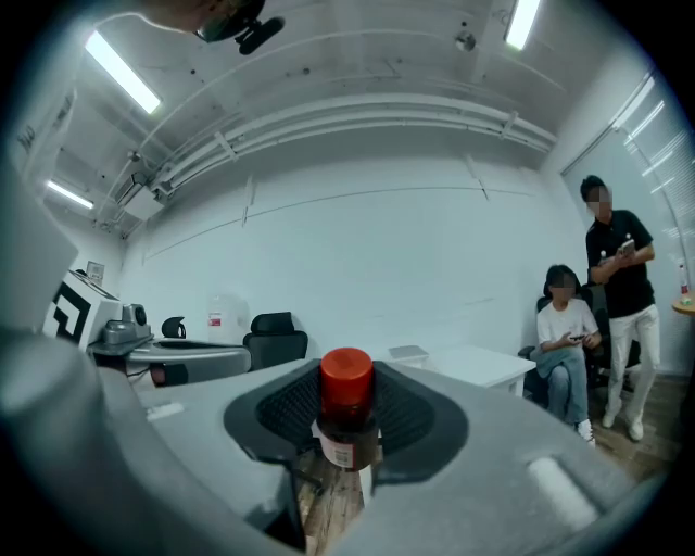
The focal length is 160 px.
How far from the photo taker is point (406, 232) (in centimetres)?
129.3

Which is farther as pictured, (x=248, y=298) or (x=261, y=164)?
(x=261, y=164)

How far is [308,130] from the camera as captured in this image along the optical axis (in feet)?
4.092

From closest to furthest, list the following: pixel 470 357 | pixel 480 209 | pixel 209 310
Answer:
1. pixel 470 357
2. pixel 209 310
3. pixel 480 209

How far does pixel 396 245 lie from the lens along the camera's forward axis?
1280 mm

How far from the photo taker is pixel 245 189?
1599mm

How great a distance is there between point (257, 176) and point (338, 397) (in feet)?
7.465

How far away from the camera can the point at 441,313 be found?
44.73 inches

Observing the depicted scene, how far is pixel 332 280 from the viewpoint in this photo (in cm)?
127.3

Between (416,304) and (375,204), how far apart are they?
918 millimetres

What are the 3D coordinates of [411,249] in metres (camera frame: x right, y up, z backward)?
(0.504, 0.220, -1.263)

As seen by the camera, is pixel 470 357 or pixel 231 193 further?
pixel 231 193

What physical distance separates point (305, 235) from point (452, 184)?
1.523 m

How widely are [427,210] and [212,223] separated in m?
2.331

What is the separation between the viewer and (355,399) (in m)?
0.091

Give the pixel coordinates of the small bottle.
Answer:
(345, 418)

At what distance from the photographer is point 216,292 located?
4.484ft

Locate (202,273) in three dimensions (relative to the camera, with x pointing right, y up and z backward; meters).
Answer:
(-1.588, 0.037, -1.438)
